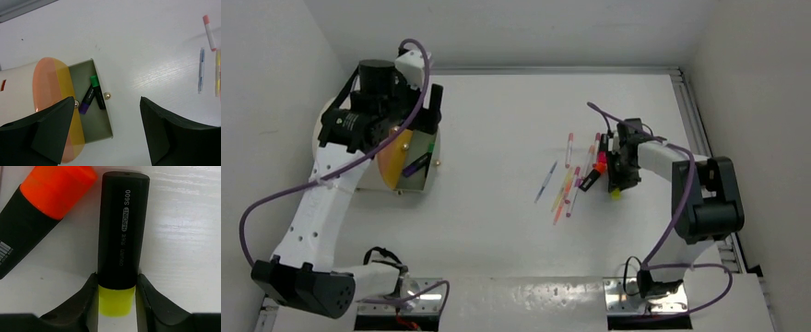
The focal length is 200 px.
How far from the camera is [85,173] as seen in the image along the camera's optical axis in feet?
0.321

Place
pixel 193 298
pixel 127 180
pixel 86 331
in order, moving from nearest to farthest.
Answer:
pixel 86 331, pixel 127 180, pixel 193 298

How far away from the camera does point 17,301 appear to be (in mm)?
170

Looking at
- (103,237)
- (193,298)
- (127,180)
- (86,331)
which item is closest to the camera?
(86,331)

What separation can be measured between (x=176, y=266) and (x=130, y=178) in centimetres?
7.4

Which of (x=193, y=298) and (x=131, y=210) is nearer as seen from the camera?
(x=131, y=210)

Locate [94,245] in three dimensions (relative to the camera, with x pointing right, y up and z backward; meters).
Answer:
(-0.011, 0.002, -0.136)

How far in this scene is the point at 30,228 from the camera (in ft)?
0.379

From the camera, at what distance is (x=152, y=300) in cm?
9.2

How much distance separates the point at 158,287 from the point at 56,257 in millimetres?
80

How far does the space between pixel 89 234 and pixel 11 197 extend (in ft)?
0.159

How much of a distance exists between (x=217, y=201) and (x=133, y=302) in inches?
3.78

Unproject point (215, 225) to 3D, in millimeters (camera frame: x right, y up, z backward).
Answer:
(66, 15, -122)

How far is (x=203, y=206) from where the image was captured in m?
0.116

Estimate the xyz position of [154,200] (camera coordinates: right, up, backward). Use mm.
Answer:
(26, 28, -116)

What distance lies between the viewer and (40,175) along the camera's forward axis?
0.099m

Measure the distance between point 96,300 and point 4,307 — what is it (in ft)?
0.374

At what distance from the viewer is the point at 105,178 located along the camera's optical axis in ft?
0.338

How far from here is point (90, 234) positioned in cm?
13.1

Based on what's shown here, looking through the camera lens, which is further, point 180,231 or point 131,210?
point 180,231

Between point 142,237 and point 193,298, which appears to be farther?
point 193,298

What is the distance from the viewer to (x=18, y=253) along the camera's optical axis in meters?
0.127
